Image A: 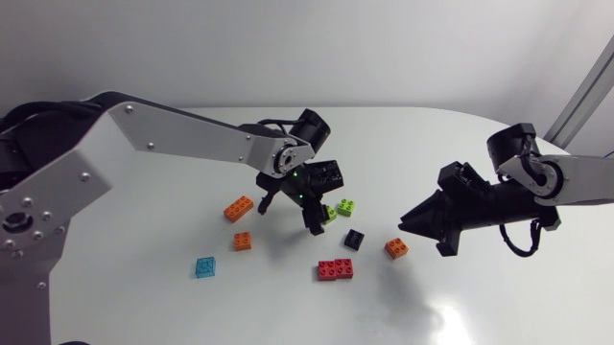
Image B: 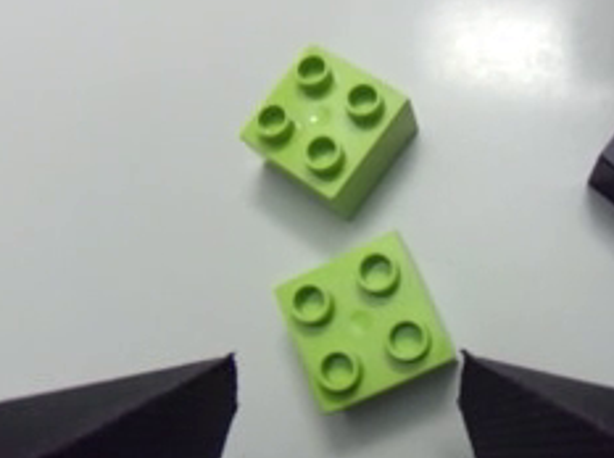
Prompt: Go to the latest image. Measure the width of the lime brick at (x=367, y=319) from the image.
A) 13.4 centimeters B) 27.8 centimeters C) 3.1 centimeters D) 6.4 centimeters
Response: C

